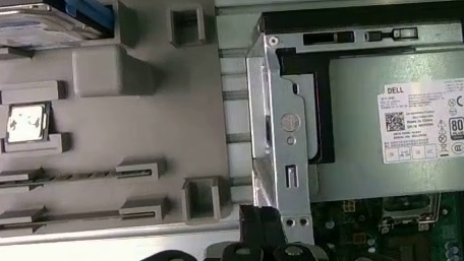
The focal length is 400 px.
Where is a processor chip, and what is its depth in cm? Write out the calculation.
Location: (29, 119)
Opposite edges: (7, 123), (48, 123)
Size in the image = 48 - 7 = 41 px
Physical size ≈ 3.6 cm
Distance from the camera = focal length * physical size / size in the image = 400 * 3.6 / 41 = 35.1 cm
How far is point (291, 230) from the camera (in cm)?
19.8
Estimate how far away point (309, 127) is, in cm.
20.3
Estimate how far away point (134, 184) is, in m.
0.362
